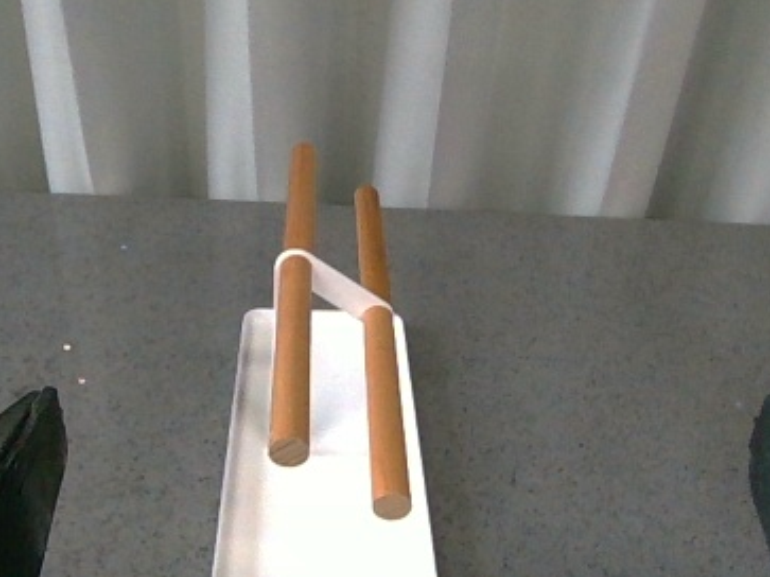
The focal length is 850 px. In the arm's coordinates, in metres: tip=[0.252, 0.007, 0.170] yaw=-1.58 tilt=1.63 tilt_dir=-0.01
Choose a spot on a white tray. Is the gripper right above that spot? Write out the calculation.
White tray: at (319, 575)
Where the gripper would land: below the image
Offset right in the image ~ -0.003 m
Offset up in the image ~ 0.210 m
Image right, in the arm's axes = (cos(yaw), sin(yaw)) = (cos(-1.58), sin(-1.58)) = (-0.009, -1.000)
Image up, in the arm's axes = (-sin(yaw), cos(yaw)) = (1.000, -0.009)
Move = offset right * image right + offset up * image up = -0.003 * (-0.009, -1.000) + 0.210 * (1.000, -0.009) = (0.210, 0.001) m
New position = tip + move = (0.252, 0.007) + (0.210, 0.001) = (0.462, 0.008) m
Length of the move = sqrt(0.210**2 + 0.001**2) = 0.210 m
Lined up (within 0.02 m)? 0.210 >= 0.02, so no
